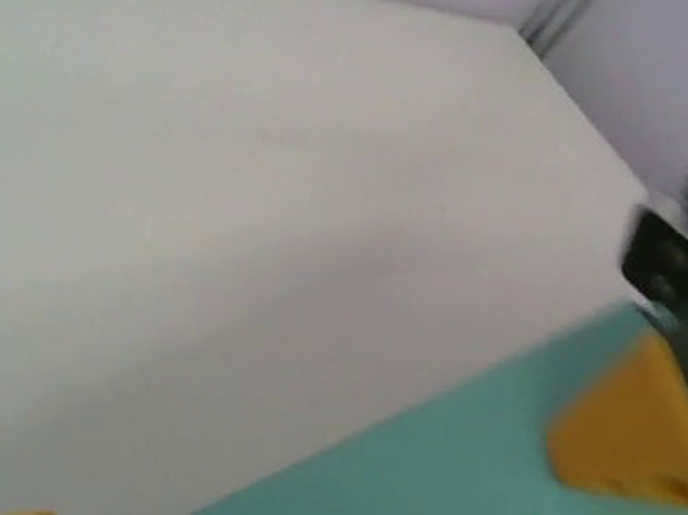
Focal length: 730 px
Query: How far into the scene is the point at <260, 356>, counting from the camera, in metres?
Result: 0.320 metres.
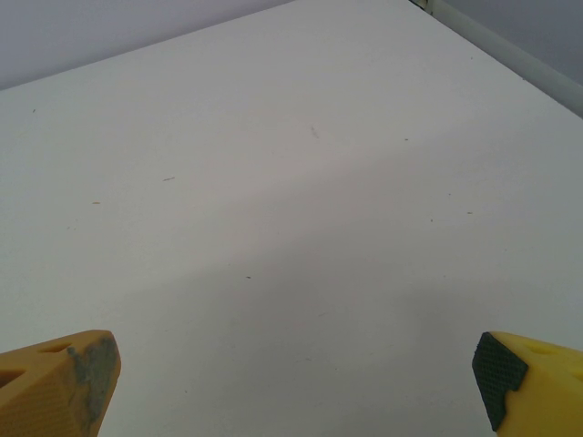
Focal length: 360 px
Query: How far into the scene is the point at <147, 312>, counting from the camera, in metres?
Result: 0.184 metres.
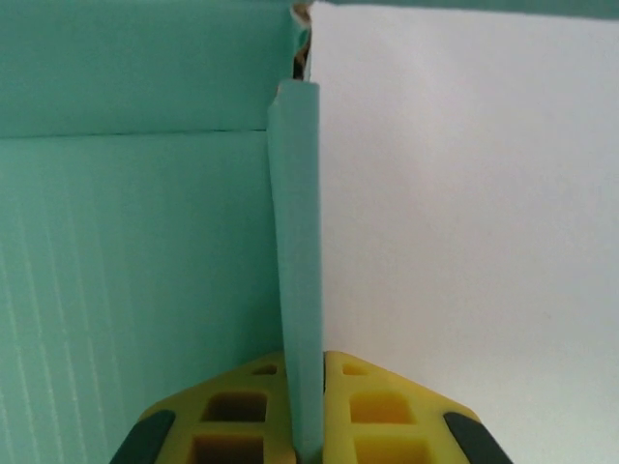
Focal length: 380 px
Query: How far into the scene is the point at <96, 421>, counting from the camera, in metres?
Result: 0.091 metres.
